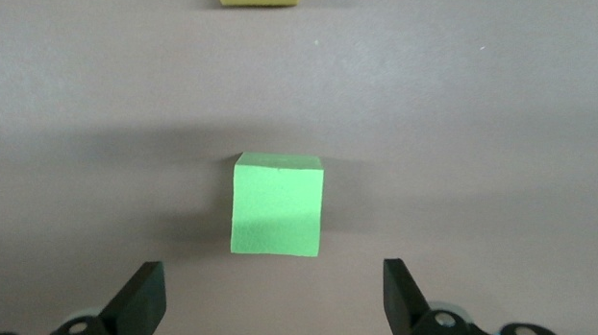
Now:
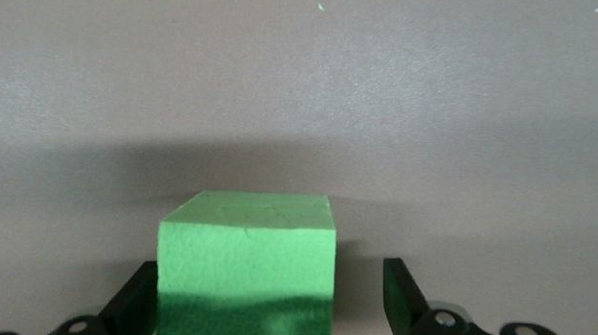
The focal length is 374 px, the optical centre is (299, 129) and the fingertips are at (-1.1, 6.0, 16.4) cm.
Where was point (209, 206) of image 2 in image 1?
[253, 159]
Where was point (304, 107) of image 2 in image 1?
[305, 102]
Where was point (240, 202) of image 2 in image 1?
[269, 157]
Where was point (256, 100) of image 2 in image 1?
[274, 98]
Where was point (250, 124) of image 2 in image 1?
[271, 112]
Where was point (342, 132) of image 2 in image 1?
[327, 118]
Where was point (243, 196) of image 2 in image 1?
[269, 155]
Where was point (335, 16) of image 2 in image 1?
[325, 48]
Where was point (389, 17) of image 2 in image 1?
[358, 49]
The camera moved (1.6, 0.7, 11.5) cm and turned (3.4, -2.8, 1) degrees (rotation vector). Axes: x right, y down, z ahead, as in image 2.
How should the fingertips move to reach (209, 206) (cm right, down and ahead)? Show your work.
Match in image 1: (253, 159)
Lens distortion: small
Without the rotation = (253, 159) rotated by (-3.4, 2.8, -1) degrees = (272, 182)
Parallax in x = 272 - 209 = 63 px
Pixels from centre = 272 - 299 = -27 px
Depth = (focal length · move right - pixels from centre · move ahead) / parallax = (374 · 1.6 - (-27) · 11.5) / 63 = (598.4 - (-310.5)) / 63 = 908.9 / 63 = 14.4 cm
Right of the camera = (x - centre x) · depth / focal length = (209 - 299) · 14.4 / 374 = -3.5 cm
Down from the camera = (y - centre y) · depth / focal length = (206 - 129) · 14.4 / 374 = 3.0 cm
Offset = (right, down, depth) - fingertips = (-3.5, 3.0, 14.4) - (-1.1, 6.0, 16.4) = (-2.4, -3.0, -2.0) cm
Between the fingers? no
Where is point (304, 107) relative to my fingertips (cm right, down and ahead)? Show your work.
Match in image 1: (305, 102)
Lens distortion: small
Without the rotation = (305, 102) rotated by (-3.4, 2.8, -1) degrees = (323, 124)
Parallax in x = 323 - 304 = 19 px
Pixels from centre = 323 - 299 = 24 px
Depth = (focal length · move right - pixels from centre · move ahead) / parallax = (374 · 1.6 - 24 · 11.5) / 19 = (598.4 - 276) / 19 = 322.4 / 19 = 17.0 cm
Right of the camera = (x - centre x) · depth / focal length = (304 - 299) · 17.0 / 374 = 0.2 cm
Down from the camera = (y - centre y) · depth / focal length = (107 - 129) · 17.0 / 374 = -1.0 cm
Offset = (right, down, depth) - fingertips = (0.2, -1.0, 17.0) - (-1.1, 6.0, 16.4) = (1.3, -7.0, 0.6) cm
Between the fingers? no
